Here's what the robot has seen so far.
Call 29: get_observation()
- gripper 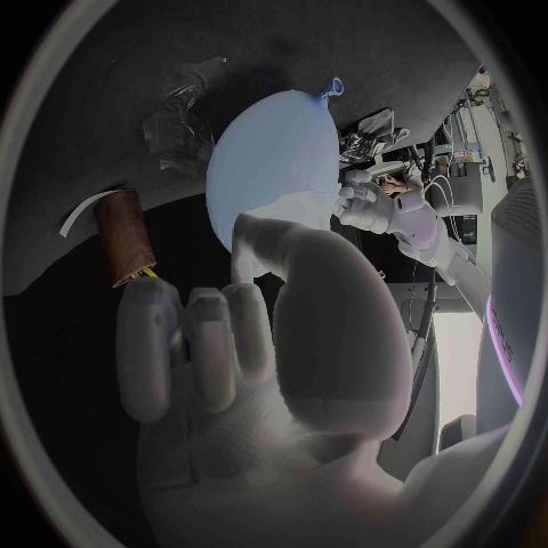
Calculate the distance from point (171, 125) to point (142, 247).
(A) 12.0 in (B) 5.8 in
B
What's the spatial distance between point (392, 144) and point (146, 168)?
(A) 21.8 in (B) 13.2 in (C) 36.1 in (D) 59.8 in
A
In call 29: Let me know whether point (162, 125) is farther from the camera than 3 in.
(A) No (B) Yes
B
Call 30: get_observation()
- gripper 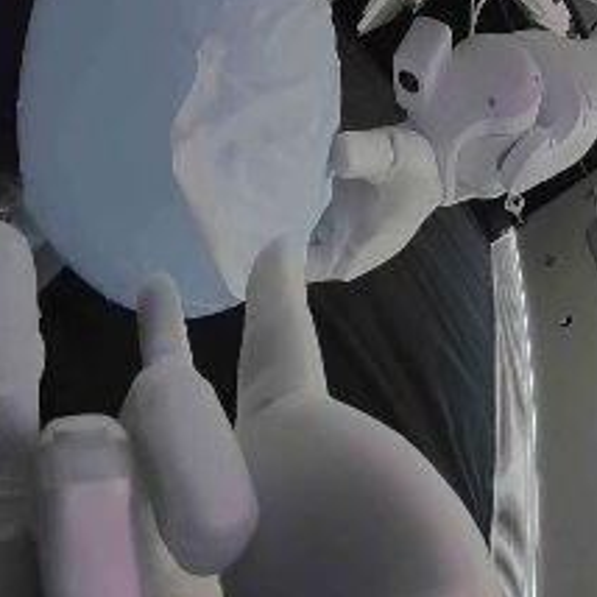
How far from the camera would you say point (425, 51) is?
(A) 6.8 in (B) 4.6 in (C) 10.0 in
C
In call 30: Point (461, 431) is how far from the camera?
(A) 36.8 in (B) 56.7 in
B
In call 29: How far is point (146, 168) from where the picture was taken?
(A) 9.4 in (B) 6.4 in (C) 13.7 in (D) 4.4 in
B
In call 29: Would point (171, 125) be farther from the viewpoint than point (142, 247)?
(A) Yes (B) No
B
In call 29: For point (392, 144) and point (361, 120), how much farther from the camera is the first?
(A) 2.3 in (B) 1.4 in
A
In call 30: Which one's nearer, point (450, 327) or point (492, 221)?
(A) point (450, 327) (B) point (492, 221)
A
